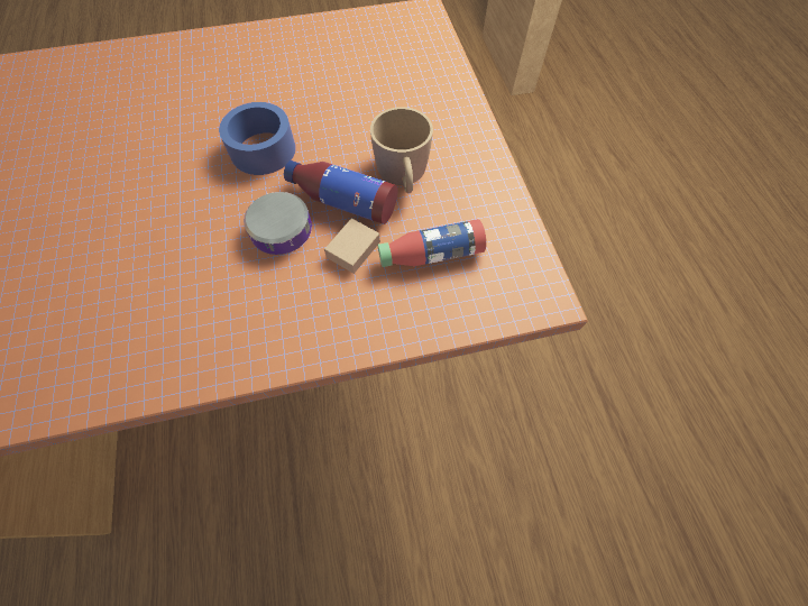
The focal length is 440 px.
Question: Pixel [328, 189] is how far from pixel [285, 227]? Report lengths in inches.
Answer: 3.0in

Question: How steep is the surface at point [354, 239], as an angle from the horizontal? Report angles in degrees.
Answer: 0 degrees

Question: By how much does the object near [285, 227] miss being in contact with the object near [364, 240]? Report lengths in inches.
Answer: 1.4in

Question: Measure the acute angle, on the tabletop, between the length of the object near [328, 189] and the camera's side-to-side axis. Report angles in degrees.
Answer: 23 degrees

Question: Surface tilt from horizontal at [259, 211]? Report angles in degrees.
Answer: 0 degrees

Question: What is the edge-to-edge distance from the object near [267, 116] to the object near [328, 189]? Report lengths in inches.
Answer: 1.2in

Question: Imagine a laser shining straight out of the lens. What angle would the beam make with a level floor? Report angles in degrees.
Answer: 63 degrees

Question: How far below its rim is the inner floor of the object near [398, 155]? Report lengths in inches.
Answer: 2.6in

